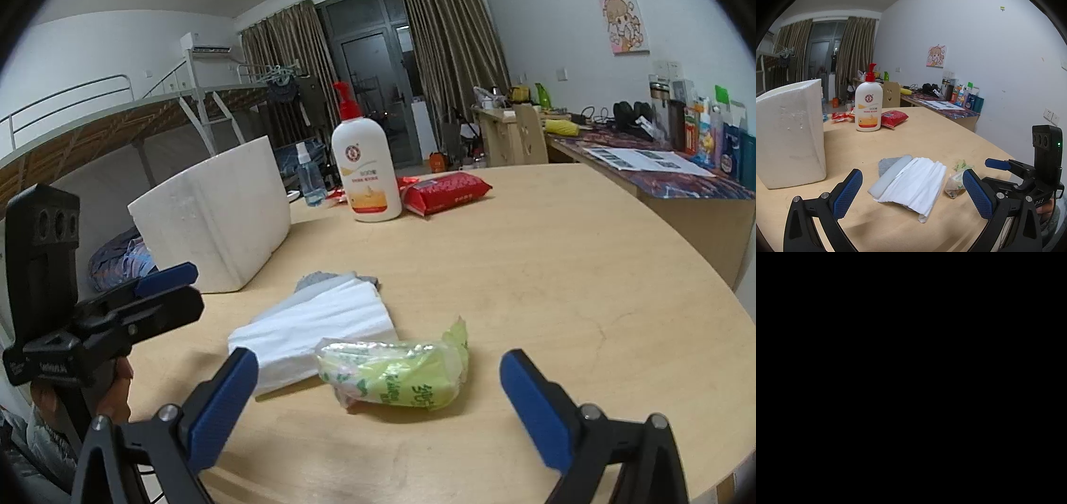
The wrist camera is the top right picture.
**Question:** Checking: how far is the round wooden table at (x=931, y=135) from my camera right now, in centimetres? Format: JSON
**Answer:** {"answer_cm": 39.0}

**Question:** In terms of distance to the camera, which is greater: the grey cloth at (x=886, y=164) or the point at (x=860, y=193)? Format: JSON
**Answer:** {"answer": "grey cloth at (x=886, y=164)"}

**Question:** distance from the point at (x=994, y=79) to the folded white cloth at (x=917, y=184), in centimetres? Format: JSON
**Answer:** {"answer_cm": 112.5}

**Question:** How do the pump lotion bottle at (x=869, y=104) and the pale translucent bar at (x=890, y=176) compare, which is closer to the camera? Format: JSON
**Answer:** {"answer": "pale translucent bar"}

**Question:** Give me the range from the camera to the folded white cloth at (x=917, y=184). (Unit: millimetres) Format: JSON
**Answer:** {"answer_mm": 164}

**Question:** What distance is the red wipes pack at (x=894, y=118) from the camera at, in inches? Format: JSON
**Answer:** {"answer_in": 15.2}

